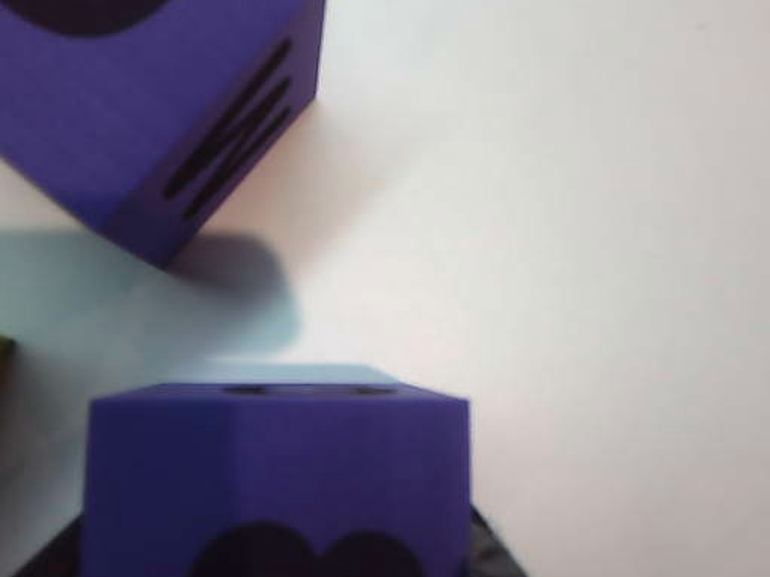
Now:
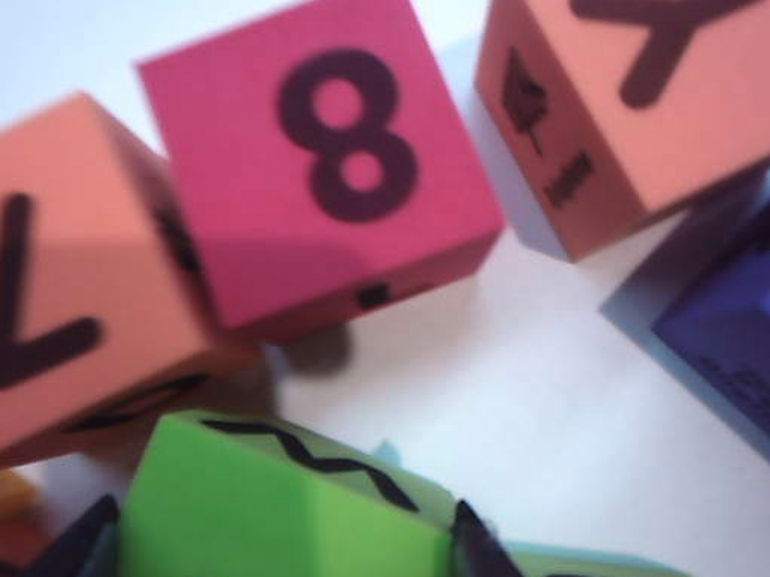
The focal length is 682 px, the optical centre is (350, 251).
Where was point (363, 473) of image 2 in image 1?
out of view
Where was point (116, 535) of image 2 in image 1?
on the gripper
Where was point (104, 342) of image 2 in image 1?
out of view
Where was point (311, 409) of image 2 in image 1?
out of view
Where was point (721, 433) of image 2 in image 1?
[19, 187]
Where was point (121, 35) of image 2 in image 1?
out of view
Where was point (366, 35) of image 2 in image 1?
out of view
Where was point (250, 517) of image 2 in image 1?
out of view
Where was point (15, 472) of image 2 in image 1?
out of view
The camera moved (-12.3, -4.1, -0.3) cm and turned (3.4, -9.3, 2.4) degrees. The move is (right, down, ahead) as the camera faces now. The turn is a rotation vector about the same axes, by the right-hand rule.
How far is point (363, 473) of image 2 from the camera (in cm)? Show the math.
In image 1: out of view, so can't triangulate
Estimated depth ~ 12.0 cm
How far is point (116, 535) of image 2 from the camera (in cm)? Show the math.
In image 1: it moves with the camera, so can't triangulate
Estimated depth ~ 9.7 cm
